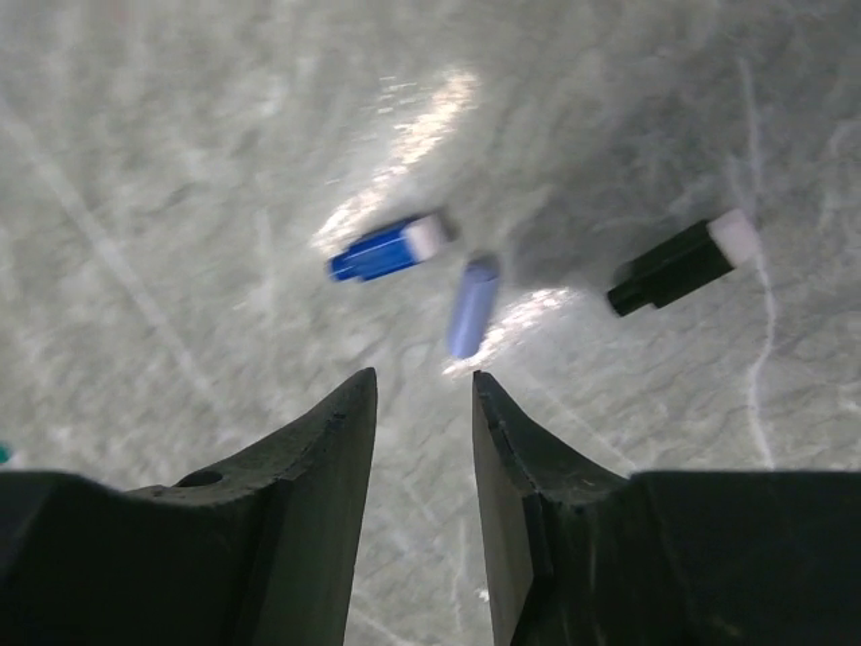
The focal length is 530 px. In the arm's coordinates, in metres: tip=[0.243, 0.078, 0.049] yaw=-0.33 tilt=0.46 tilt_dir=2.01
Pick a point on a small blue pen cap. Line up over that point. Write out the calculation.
Small blue pen cap: pixel (479, 283)
Where the gripper would land: (460, 325)
Offset right in the picture: about 0.005 m
Offset up in the picture: about 0.016 m
Picture right, in the arm's axes = (cos(yaw), sin(yaw)) = (cos(-0.33), sin(-0.33)) = (0.946, -0.324)
Picture up, in the arm's axes = (-sin(yaw), cos(yaw)) = (0.324, 0.946)
Move = offset right * picture right + offset up * picture up = 0.005 * (0.946, -0.324) + 0.016 * (0.324, 0.946) = (0.010, 0.014) m
Target = tip + move = (0.243, 0.078) + (0.010, 0.014) = (0.253, 0.092) m
Length of the move = sqrt(0.010^2 + 0.014^2) = 0.017 m
Already lined up (within 0.02 m)? 0.017 < 0.02, so yes
